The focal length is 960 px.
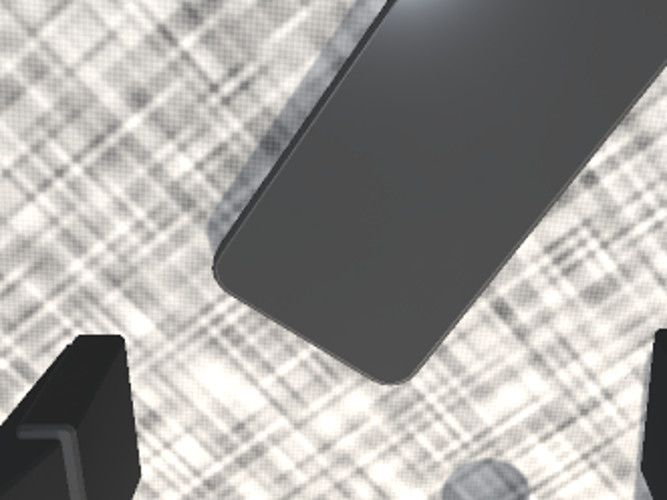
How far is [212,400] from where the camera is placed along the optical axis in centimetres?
32.1

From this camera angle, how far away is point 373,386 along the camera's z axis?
316 mm

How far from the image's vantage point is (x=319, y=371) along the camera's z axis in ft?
1.033

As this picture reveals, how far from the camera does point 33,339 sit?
0.315m

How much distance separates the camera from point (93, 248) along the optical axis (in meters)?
0.302

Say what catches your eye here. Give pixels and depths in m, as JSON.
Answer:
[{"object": "phone", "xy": [458, 117], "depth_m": 0.271}]

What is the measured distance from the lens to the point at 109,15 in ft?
0.897

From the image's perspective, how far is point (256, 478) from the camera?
332 mm
